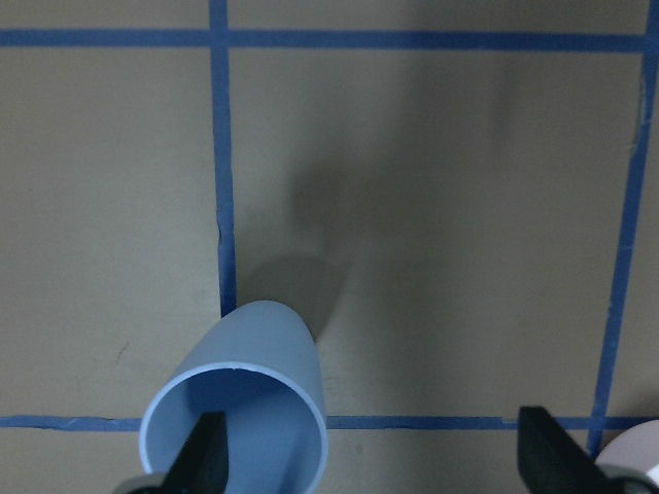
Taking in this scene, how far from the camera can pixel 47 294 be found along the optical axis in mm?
292

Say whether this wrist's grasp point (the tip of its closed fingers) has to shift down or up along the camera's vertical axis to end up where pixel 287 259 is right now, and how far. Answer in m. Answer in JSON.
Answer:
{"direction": "up", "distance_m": 0.051}

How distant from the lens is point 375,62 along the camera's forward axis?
26.1 cm

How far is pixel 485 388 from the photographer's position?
31.0 cm

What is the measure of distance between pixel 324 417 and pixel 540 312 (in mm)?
164

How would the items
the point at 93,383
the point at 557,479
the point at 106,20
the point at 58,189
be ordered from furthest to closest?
the point at 93,383
the point at 58,189
the point at 106,20
the point at 557,479

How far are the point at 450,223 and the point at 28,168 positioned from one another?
0.810ft

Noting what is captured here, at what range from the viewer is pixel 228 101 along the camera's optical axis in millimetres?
266

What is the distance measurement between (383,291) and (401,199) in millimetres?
58

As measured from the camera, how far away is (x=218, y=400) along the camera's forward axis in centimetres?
27.0

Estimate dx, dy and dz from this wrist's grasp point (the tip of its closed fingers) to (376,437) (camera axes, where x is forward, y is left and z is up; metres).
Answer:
(0.158, -0.017, -0.069)

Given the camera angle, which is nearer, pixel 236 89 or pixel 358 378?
pixel 236 89

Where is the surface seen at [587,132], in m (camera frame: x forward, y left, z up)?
(0.271, -0.145, 0.066)

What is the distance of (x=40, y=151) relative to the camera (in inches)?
10.69

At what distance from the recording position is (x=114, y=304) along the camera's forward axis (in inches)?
11.59

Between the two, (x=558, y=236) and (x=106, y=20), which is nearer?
(x=106, y=20)

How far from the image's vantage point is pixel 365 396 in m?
0.311

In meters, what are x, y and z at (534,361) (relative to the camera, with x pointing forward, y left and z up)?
(0.305, -0.130, -0.072)

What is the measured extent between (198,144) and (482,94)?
16.2 centimetres

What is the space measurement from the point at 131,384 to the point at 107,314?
4.9 centimetres

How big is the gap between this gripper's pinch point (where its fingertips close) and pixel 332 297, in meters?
0.138

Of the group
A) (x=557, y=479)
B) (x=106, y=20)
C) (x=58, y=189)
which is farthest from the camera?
(x=58, y=189)

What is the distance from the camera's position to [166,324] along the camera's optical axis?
0.298m

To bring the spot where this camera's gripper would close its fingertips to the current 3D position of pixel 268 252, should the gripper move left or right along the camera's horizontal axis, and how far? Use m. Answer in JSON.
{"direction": "left", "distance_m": 0.051}

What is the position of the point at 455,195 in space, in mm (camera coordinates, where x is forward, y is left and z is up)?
(279, -72, 32)

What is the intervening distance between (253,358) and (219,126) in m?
0.139

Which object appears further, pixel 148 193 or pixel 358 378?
pixel 358 378
